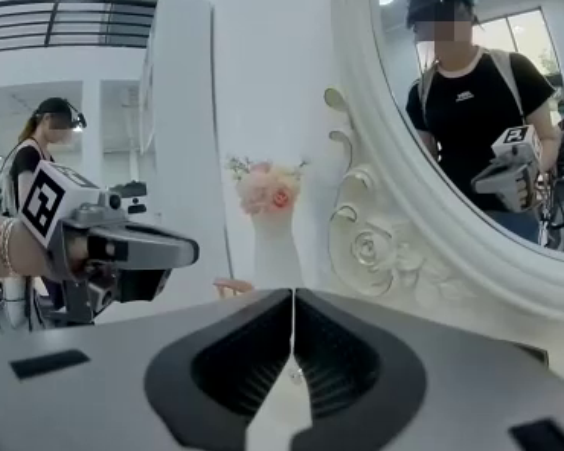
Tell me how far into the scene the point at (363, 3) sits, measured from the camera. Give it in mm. 206 millimetres.
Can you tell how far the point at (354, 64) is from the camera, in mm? 238 millimetres.
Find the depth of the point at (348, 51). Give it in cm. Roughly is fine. 24 centimetres.
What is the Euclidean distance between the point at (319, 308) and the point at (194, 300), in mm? 1001 millimetres.
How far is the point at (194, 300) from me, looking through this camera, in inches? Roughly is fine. 38 inches.
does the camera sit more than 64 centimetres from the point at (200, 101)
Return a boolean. True
